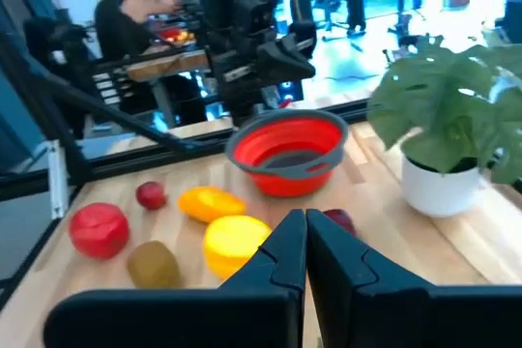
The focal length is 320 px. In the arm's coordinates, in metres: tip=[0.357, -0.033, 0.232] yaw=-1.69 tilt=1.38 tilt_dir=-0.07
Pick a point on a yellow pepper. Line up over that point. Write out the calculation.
Yellow pepper: at (208, 203)
Where the gripper would land: below the picture
Gap right in the picture ≈ -0.161 m
Gap up in the picture ≈ 0.288 m
Picture right, in the arm's axes = (cos(yaw), sin(yaw)) = (cos(-1.69), sin(-1.69)) = (-0.119, -0.993)
Picture up, in the arm's axes = (-sin(yaw), cos(yaw)) = (0.993, -0.119)
Move = gap right · picture right + gap up · picture up = -0.161 · (-0.119, -0.993) + 0.288 · (0.993, -0.119) = (0.305, 0.126) m
Target = tip + move = (0.357, -0.033) + (0.305, 0.126) = (0.662, 0.093) m
Distance to move = √(0.305² + 0.126²) = 0.330 m
Already lined up (within 0.02 m)? 0.330 ≥ 0.02, so no
